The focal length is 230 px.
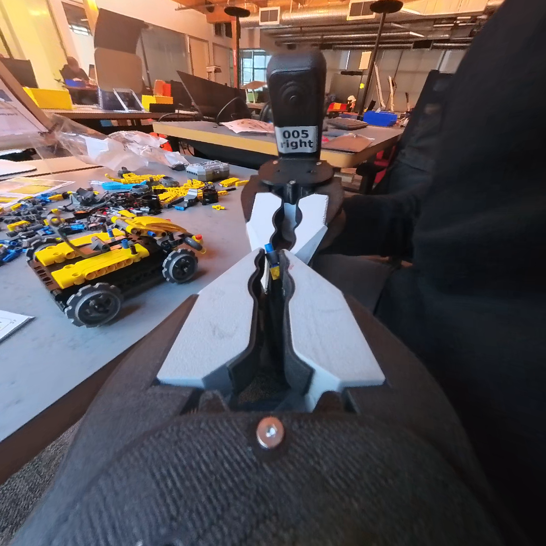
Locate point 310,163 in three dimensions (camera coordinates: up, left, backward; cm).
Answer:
(11.0, -3.8, -23.0)

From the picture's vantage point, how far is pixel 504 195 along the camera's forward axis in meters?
0.120

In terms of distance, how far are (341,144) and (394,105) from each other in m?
5.722

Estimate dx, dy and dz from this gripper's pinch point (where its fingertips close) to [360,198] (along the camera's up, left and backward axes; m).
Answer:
(0.081, -0.114, -0.144)

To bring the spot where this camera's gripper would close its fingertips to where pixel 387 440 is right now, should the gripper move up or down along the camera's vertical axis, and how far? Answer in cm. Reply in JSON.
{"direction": "down", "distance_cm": 5.1}

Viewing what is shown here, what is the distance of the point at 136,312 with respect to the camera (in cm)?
21.7

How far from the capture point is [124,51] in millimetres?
1585

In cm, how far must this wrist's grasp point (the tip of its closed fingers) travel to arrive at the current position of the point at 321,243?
4.5

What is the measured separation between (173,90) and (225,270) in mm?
4722

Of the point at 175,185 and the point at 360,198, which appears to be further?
the point at 175,185

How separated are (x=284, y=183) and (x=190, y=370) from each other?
184mm

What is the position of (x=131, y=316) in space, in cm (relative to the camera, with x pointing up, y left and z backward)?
(-4.1, 13.1, -21.3)

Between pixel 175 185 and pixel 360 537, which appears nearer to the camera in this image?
pixel 360 537

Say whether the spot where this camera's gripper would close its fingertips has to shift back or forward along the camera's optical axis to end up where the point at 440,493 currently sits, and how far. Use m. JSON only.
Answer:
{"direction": "back", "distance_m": 0.110}

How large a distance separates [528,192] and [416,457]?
141 millimetres

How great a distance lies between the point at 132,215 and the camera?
36.6 cm

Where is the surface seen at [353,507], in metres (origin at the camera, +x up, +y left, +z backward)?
(-0.041, -0.014, -0.040)

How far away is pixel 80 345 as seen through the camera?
185mm

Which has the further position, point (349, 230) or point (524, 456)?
point (349, 230)

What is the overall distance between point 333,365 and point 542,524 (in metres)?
0.183

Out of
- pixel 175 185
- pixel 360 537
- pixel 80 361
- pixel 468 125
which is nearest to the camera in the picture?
pixel 360 537

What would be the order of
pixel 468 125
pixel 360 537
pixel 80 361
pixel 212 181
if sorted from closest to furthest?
1. pixel 360 537
2. pixel 468 125
3. pixel 80 361
4. pixel 212 181

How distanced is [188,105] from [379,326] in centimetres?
468.4

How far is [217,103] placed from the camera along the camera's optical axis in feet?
3.273

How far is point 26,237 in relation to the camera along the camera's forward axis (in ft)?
0.982

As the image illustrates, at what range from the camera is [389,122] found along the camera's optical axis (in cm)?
239.8

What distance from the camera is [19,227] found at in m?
0.316
